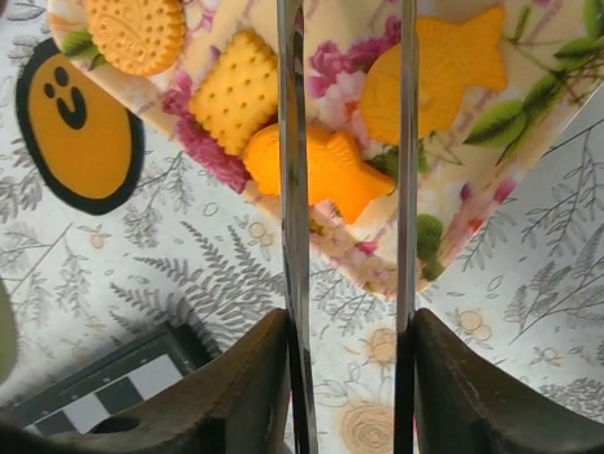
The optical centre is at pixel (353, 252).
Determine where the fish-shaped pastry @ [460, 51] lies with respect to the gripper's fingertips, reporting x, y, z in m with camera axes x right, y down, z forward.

[0.038, -0.088, 0.046]

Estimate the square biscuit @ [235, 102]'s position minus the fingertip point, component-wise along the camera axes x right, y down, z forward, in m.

[-0.049, -0.082, 0.089]

